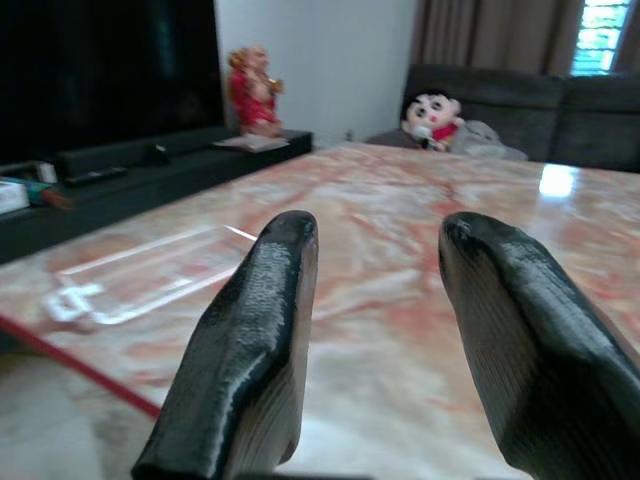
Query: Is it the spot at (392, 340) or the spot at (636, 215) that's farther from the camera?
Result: The spot at (636, 215)
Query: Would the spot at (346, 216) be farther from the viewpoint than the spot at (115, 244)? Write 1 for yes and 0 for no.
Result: 1
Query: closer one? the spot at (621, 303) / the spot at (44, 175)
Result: The spot at (621, 303)
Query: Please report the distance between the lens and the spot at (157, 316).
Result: 33 cm
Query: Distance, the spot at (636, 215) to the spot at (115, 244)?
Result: 68 cm
